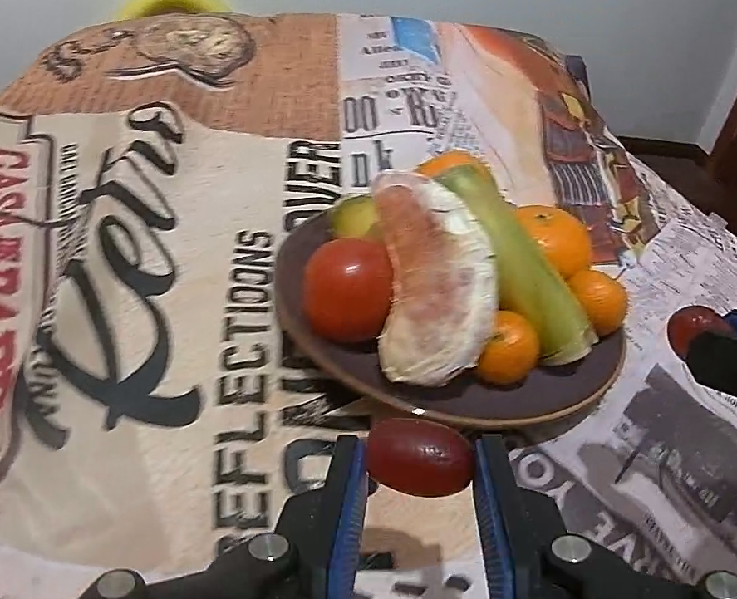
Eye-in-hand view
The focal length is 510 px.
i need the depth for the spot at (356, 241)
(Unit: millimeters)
231 millimeters
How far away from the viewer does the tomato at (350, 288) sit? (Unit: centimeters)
22.1 centimeters
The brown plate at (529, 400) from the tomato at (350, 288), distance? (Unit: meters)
0.095 meters
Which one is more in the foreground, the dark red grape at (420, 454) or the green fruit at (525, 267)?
the dark red grape
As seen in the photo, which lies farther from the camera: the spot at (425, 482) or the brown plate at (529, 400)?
the brown plate at (529, 400)
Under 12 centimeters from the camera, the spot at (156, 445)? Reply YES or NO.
NO
